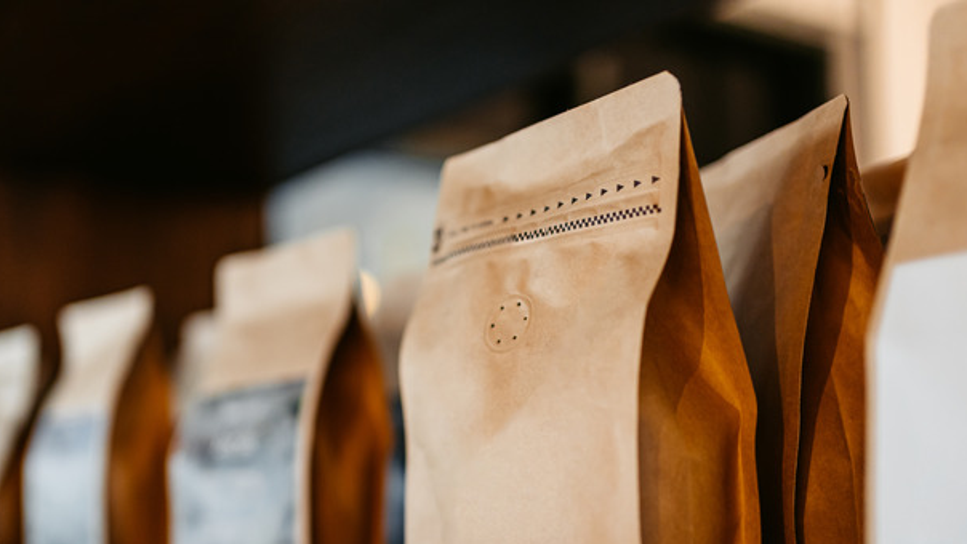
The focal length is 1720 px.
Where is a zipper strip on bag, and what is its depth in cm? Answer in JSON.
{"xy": [549, 228], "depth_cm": 78.6}
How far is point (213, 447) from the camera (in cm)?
108.7
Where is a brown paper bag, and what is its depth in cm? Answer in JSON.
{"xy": [583, 400], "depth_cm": 72.7}
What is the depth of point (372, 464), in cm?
106.9
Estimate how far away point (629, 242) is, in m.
0.741
